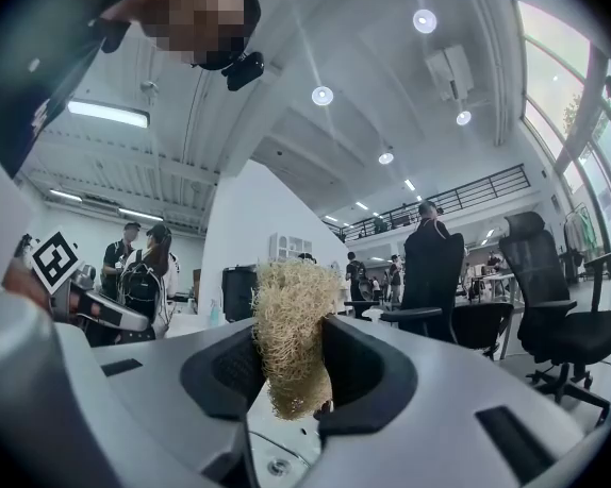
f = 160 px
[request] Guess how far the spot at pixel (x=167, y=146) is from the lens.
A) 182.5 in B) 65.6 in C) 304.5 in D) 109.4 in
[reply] B) 65.6 in
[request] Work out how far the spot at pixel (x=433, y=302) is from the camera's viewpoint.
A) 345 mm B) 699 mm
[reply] B) 699 mm
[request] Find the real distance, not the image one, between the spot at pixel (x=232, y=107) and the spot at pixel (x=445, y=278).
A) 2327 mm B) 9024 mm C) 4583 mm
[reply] A) 2327 mm
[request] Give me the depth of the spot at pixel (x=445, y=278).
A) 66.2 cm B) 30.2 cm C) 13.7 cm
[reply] A) 66.2 cm
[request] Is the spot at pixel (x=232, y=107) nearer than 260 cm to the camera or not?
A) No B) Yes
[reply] B) Yes
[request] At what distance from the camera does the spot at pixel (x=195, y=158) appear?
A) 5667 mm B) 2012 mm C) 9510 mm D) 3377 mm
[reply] B) 2012 mm
